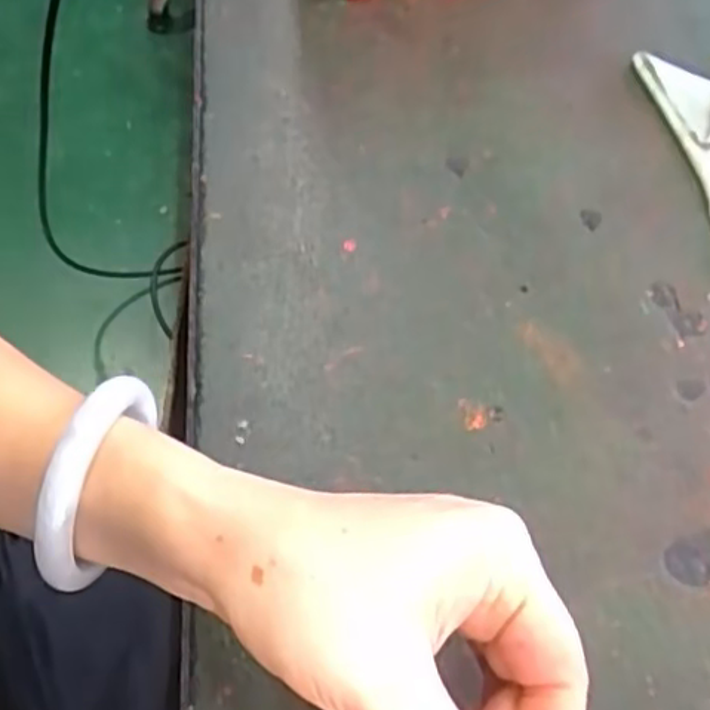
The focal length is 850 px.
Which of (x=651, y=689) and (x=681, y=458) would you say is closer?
(x=651, y=689)

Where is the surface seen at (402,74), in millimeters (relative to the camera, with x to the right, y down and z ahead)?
(24, -147, 452)

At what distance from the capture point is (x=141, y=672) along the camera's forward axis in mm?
445

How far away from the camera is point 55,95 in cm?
133.7

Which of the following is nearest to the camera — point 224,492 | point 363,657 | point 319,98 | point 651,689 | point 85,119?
point 363,657

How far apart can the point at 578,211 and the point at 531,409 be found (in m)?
0.112

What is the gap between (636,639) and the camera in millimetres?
326

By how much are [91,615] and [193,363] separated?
173mm

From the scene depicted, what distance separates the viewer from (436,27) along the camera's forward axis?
473 millimetres

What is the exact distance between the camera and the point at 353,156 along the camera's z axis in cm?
42.7

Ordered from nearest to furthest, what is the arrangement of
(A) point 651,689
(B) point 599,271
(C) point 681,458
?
1. (A) point 651,689
2. (C) point 681,458
3. (B) point 599,271

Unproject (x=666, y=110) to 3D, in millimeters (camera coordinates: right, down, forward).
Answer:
(155, -123, 447)

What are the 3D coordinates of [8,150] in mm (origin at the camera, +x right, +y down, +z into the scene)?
(-533, -314, 1256)

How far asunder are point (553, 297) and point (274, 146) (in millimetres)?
156

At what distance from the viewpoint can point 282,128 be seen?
0.433m

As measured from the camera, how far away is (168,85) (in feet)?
4.522

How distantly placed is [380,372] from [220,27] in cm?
22.8

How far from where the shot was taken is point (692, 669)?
0.322 metres

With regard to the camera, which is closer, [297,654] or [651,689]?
[297,654]

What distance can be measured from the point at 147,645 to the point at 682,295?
321 mm

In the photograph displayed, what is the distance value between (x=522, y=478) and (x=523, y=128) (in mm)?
189

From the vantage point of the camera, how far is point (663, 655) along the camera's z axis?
32.4cm

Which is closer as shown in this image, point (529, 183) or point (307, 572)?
point (307, 572)
